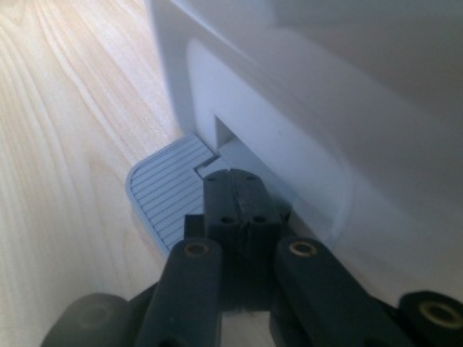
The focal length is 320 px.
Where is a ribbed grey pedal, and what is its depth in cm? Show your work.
Position in the image: (163, 184)
Edge pixels: (141, 219), (210, 150)
Apparent span = √((210 − 141)² + (219 − 150)²) = 98 px
Real span ≈ 4.0 cm
Depth = focal length × real span ÷ apparent span = 320 × 4.0 ÷ 98 = 13.1 cm
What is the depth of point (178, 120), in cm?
15.2
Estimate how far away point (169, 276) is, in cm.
6.3
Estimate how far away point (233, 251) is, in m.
0.080
